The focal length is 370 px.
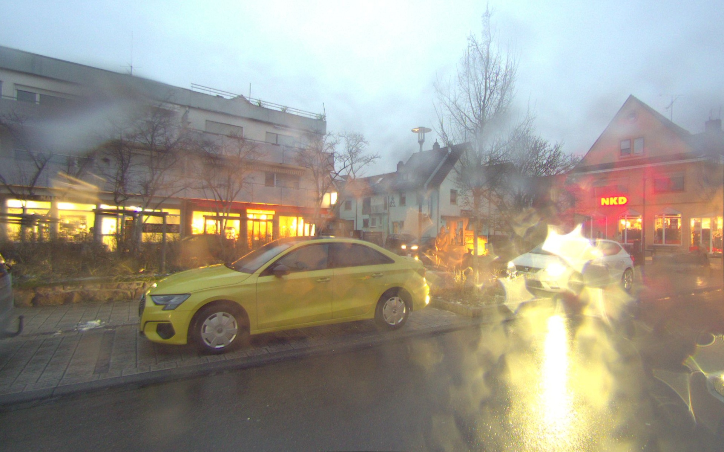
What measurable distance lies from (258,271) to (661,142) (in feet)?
119

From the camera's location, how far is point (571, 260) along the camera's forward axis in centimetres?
920

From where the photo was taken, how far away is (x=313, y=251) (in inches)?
217

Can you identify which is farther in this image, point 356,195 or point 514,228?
point 356,195

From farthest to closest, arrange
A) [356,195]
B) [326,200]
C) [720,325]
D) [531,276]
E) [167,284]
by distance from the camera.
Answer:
[356,195] → [326,200] → [531,276] → [720,325] → [167,284]

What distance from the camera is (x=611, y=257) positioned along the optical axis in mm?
10145

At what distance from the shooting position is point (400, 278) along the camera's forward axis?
5982 millimetres

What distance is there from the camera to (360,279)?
563 cm

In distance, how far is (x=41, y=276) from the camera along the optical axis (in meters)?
7.31

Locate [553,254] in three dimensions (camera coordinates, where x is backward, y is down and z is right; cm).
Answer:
(-943, 62, 480)

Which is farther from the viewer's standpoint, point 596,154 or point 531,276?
point 596,154

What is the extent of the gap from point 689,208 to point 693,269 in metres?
17.7

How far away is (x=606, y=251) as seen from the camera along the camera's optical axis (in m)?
9.99

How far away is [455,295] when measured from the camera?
8.22 meters

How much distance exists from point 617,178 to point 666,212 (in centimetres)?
447

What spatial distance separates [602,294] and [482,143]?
16.3 ft

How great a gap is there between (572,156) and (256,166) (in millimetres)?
19413

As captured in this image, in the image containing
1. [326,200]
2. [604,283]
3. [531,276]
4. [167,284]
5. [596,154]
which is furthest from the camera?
[596,154]

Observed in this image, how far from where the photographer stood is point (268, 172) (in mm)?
26985

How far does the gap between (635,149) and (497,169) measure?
3080 centimetres

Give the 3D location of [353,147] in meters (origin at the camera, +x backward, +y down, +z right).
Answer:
(-10.39, -2.18, -0.33)

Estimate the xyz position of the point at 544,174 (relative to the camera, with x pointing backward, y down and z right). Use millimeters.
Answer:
(-17054, -2401, 8244)
